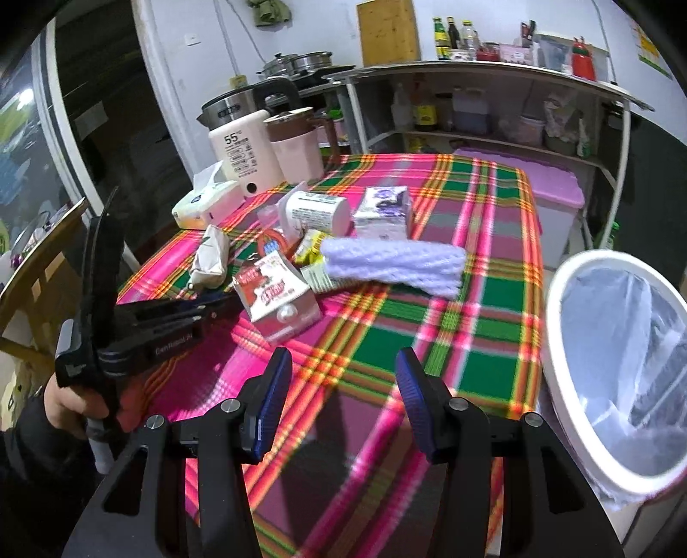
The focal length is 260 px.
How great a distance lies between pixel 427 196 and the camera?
0.320 metres

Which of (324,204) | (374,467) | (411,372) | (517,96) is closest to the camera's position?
(411,372)

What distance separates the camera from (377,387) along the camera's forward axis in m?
0.160

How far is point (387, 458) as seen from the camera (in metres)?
0.126

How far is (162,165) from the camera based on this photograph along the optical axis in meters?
2.159

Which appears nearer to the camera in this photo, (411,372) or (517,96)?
(411,372)

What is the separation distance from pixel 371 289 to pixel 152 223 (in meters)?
2.961

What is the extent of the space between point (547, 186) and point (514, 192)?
58.9 cm

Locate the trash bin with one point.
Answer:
(618,365)

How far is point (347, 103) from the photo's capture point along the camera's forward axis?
0.843m

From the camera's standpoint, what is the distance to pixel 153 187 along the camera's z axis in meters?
2.154

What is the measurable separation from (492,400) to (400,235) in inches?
6.76

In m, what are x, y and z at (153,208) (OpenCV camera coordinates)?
(-2.015, -0.866, 2.223)

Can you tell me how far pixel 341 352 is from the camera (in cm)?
18.6

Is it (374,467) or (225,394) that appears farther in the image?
(225,394)

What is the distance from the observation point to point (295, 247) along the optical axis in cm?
24.9

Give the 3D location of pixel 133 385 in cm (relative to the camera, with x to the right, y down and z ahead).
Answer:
(-16.0, 7.4, 14.7)

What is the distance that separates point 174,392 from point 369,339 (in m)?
0.175
